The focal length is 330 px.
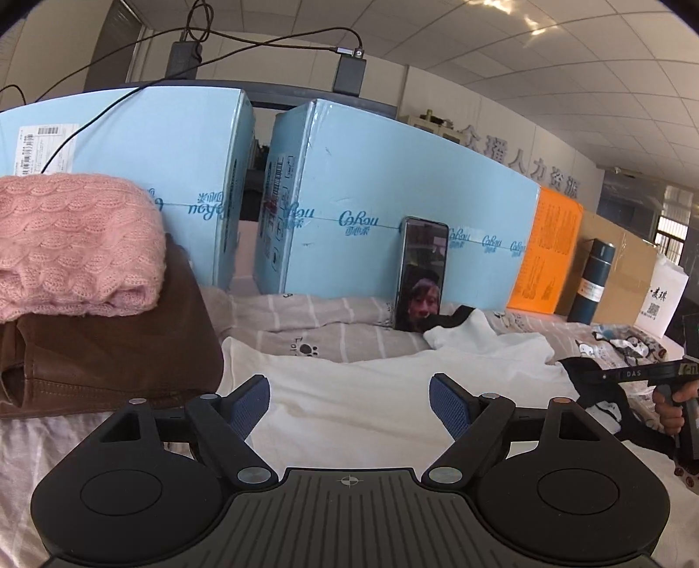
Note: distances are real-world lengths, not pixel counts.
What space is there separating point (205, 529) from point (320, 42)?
4.41 metres

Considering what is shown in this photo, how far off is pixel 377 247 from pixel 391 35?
11.680 feet

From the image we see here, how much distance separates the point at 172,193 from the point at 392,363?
30.7 cm

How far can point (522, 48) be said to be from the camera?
6.740 feet

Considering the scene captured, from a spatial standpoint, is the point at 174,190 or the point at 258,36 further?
the point at 258,36

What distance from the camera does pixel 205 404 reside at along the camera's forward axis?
0.09 metres

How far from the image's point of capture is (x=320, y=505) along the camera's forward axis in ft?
0.16

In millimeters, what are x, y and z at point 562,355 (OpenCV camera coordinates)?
(337, 87, 438)

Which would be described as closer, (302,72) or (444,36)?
(444,36)

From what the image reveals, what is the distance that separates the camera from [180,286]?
0.914 ft

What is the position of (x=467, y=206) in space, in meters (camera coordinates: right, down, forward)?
(0.175, -0.142, 0.457)

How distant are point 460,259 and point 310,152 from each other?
28.8 centimetres

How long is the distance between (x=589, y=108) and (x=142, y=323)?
4488mm

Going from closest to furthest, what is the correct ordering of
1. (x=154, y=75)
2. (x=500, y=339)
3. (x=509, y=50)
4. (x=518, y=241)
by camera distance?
(x=500, y=339), (x=518, y=241), (x=509, y=50), (x=154, y=75)

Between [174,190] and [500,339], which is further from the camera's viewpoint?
[500,339]

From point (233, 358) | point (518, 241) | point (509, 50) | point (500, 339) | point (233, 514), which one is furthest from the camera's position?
point (509, 50)

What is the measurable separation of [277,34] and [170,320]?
13.761 ft

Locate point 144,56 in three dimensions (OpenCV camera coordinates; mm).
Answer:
(-2463, -2908, 2451)

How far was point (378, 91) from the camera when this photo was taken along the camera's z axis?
11.463 feet

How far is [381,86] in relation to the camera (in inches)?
136.73

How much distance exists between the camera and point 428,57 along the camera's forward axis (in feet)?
9.76

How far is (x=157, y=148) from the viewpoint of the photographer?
0.940 feet

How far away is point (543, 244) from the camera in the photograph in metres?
0.63
